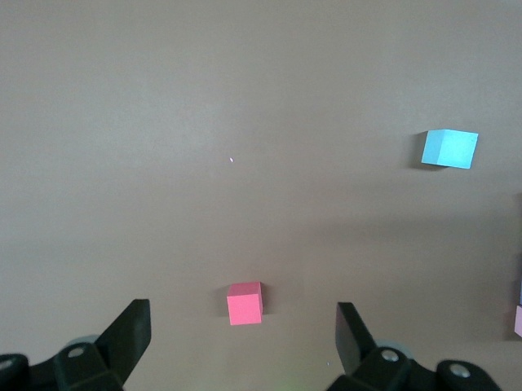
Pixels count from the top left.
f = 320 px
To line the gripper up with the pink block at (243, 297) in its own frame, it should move 28 mm left and 161 mm down.
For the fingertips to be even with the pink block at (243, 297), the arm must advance 419 mm.
